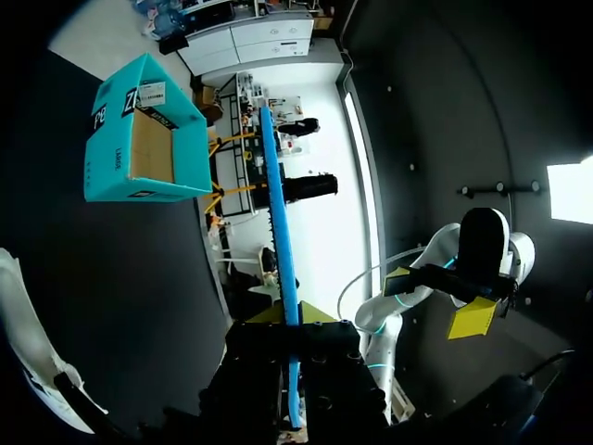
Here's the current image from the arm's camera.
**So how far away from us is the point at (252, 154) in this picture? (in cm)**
264.9

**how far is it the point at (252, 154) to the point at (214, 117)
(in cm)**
116.6

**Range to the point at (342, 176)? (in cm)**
320.3

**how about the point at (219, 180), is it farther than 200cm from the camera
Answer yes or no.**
Yes

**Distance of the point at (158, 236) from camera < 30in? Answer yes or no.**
Yes

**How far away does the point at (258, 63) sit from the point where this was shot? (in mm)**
2277

